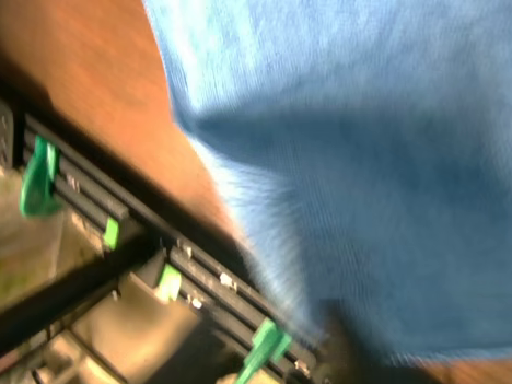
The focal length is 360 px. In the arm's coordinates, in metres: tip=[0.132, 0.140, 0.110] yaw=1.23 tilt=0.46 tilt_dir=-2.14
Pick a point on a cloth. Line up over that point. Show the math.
Cloth: at (396, 121)
Going straight down, the gripper lands at: (353, 202)
Offset right in the picture: about 0.015 m
Offset up in the picture: about 0.041 m
Picture right, in the arm's axes = (cos(yaw), sin(yaw)) = (cos(1.23), sin(1.23)) = (0.334, 0.942)
Picture up, in the arm's axes = (-sin(yaw), cos(yaw)) = (-0.942, 0.334)
Move = offset right * picture right + offset up * picture up = 0.015 * (0.334, 0.942) + 0.041 * (-0.942, 0.334) = (-0.034, 0.028) m
Goal = tip + move = (0.132, 0.140) + (-0.034, 0.028) = (0.098, 0.168) m
Distance to move = sqrt((-0.034)^2 + 0.028^2) = 0.044 m
Lined up to begin with (within 0.02 m)? 0.044 >= 0.02, so no
